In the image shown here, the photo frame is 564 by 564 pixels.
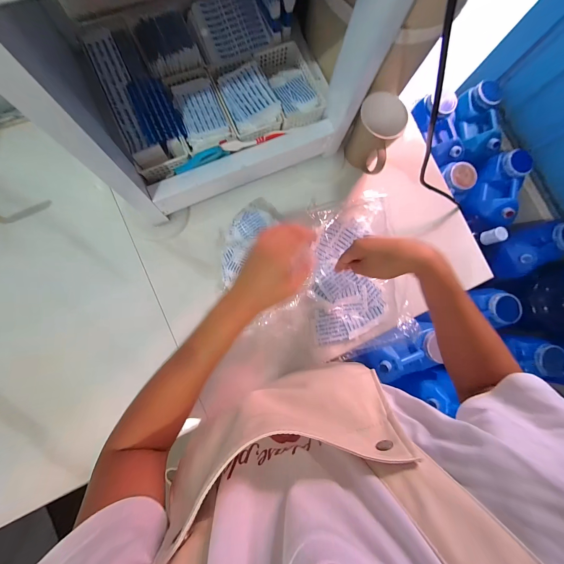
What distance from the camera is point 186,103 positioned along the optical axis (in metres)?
0.360

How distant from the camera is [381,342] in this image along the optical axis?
444mm

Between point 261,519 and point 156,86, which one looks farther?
point 156,86

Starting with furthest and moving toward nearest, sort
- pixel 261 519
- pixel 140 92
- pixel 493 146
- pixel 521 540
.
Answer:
pixel 493 146 → pixel 140 92 → pixel 261 519 → pixel 521 540

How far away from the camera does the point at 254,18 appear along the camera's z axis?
396 millimetres

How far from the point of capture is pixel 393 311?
462mm

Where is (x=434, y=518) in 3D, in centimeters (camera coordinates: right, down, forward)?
(9.1, 14.1, 15.0)

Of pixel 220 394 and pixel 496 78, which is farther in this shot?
pixel 496 78

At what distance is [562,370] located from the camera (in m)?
1.061

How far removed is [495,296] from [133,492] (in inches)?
51.85

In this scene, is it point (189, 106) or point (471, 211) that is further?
point (471, 211)

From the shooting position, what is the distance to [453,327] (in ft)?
1.021

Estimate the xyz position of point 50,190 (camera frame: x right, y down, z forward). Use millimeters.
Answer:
(-394, -155, 424)

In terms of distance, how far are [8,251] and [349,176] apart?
61.4 cm

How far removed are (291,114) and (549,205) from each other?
1501mm

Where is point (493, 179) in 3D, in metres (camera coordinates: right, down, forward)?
(0.935, -0.451, 1.102)

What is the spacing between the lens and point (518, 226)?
3.876ft

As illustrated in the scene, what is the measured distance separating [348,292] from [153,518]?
382 mm

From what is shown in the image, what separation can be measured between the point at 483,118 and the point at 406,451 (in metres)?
1.486

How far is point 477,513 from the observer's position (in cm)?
14.7

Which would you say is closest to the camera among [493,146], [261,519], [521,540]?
[521,540]

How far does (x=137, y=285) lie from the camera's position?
1.464 feet

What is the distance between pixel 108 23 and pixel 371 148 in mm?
441
